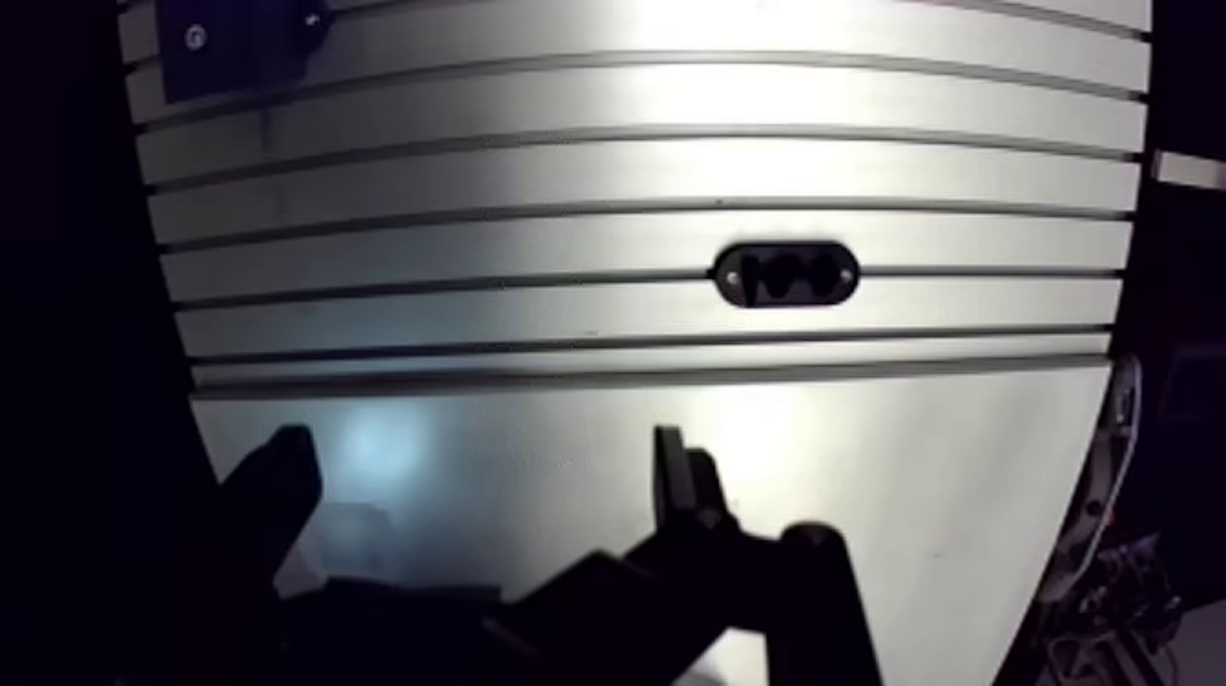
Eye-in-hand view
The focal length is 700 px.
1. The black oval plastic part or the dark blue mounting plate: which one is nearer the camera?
the dark blue mounting plate
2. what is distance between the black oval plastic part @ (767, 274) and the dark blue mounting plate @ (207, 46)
about 39.7 centimeters
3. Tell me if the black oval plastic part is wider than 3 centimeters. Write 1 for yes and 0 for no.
1
